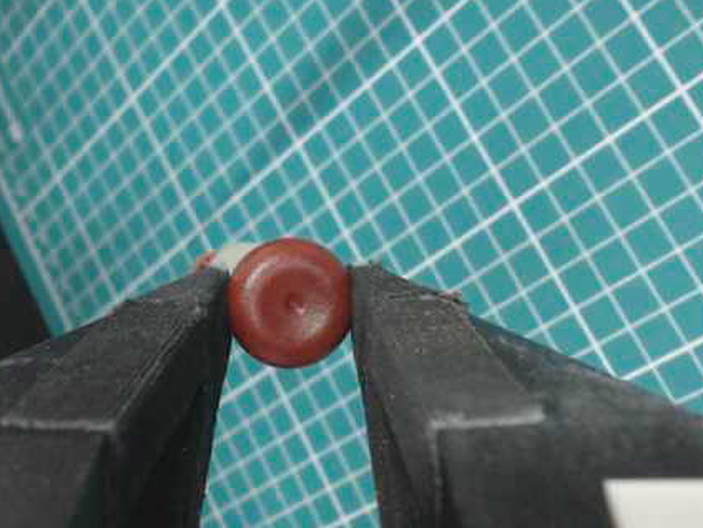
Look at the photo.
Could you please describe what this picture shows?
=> A dark gripper with two fingers holds a round, reddish-brown object above a teal surface marked with a white grid.
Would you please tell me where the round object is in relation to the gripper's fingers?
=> The round object is between the tips of the two gripper fingers.
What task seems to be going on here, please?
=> The gripper seems to be picking up or holding a small round-ended object over a gridded mat.
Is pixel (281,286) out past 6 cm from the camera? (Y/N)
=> Y
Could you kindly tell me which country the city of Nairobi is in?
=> Nairobi is in Kenya.
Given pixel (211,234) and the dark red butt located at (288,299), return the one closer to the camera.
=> The dark red butt located at (288,299)
